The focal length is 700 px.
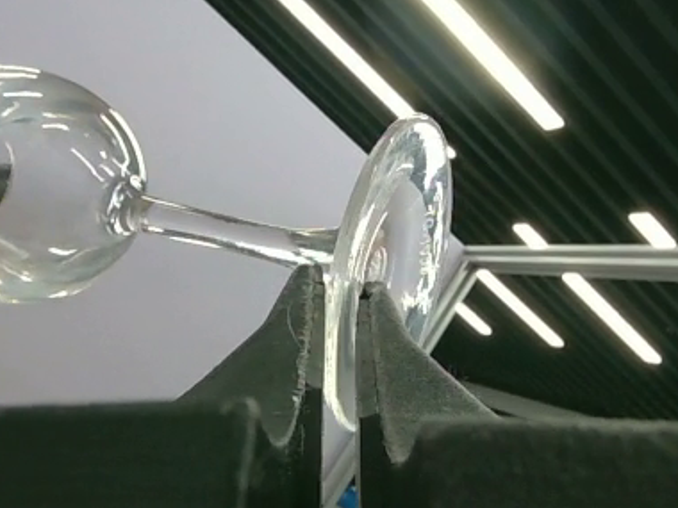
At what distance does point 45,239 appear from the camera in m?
0.176

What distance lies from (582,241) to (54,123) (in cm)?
303.0

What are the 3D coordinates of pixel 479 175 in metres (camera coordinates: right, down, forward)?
(0.622, -0.351, 3.080)

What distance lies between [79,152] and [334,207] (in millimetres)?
812

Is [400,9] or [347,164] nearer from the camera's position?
[347,164]

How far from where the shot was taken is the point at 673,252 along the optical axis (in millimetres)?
750

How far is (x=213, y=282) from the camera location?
915 mm

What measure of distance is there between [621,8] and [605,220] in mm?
1062

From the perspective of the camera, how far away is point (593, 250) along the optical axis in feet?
2.794

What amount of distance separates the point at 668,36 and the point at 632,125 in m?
0.457

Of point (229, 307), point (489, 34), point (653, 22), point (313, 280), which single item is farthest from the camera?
point (489, 34)

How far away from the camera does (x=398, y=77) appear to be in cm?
281.7

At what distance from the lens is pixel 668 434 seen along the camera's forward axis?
0.111 ft

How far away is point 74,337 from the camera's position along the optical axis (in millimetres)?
844

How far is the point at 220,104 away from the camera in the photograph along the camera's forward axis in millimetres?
912

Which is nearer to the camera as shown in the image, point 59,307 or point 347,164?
point 59,307

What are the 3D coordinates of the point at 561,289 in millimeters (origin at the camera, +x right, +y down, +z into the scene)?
(1134, 179, 3570)

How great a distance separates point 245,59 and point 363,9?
1.799 meters

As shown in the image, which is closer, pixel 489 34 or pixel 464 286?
pixel 464 286

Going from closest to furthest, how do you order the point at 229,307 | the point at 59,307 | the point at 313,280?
the point at 313,280 → the point at 59,307 → the point at 229,307

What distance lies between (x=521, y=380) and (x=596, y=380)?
63.9cm

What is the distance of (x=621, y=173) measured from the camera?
2.502 m

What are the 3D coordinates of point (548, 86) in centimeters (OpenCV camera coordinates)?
(71.9, -57.6, 234.8)
